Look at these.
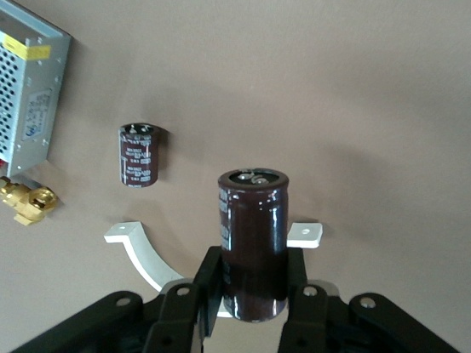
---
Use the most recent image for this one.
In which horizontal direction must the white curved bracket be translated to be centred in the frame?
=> Right
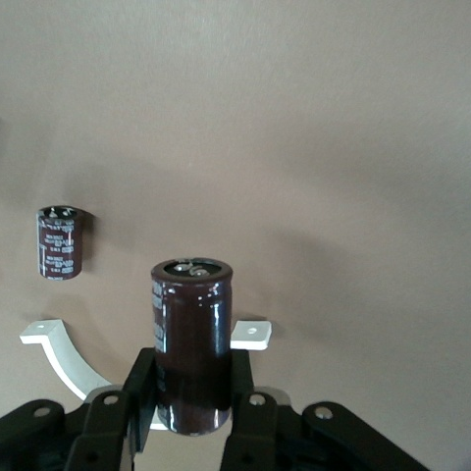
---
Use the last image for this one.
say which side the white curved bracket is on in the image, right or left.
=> Left
